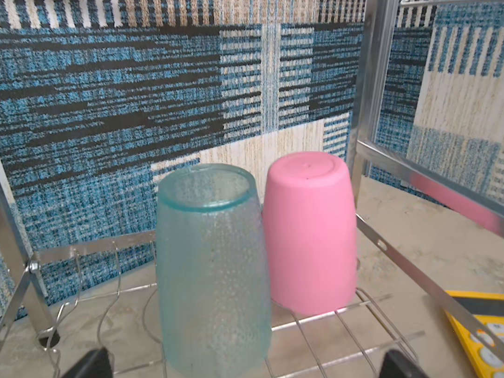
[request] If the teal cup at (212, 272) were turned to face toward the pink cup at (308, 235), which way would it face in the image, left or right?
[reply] right
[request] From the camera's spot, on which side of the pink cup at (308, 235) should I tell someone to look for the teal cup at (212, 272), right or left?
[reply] left
